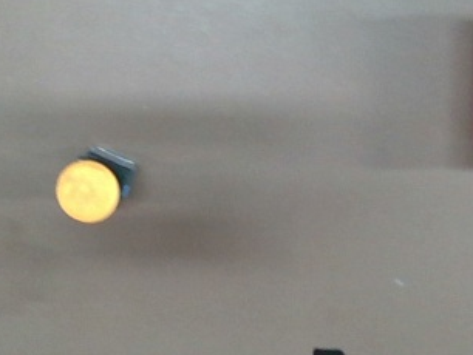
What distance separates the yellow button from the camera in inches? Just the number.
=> 15
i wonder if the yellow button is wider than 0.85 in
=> yep
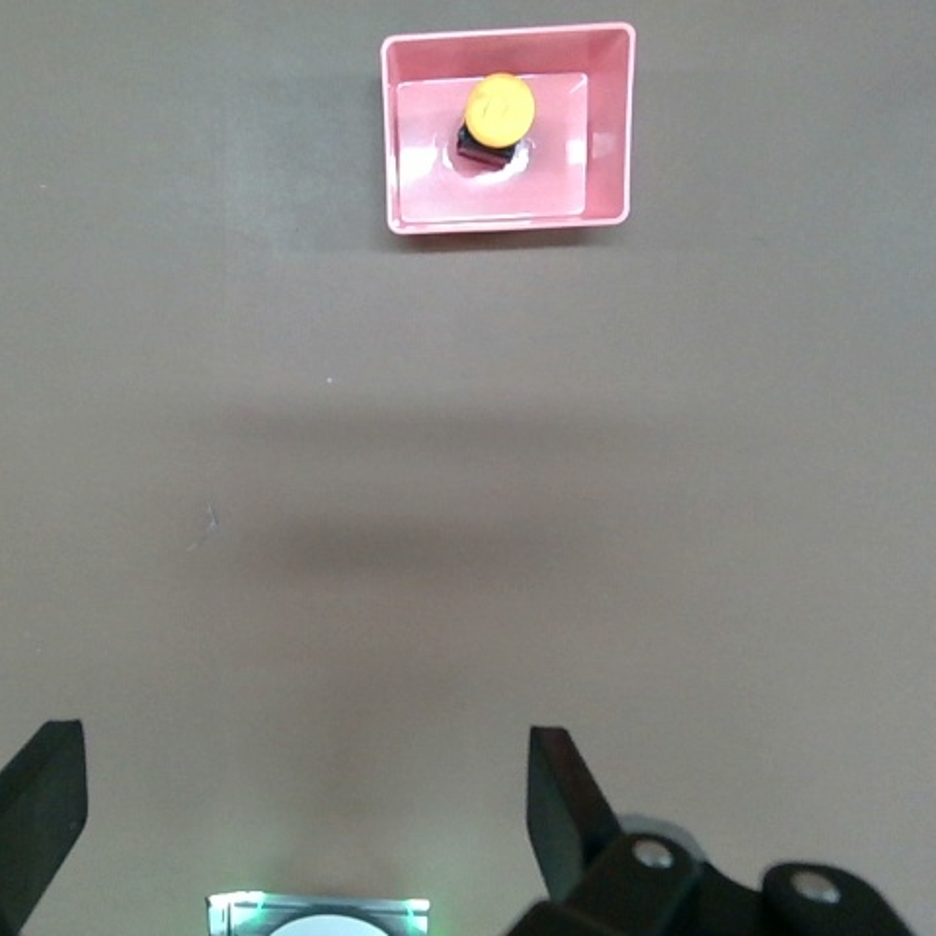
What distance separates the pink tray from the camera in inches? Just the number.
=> 20
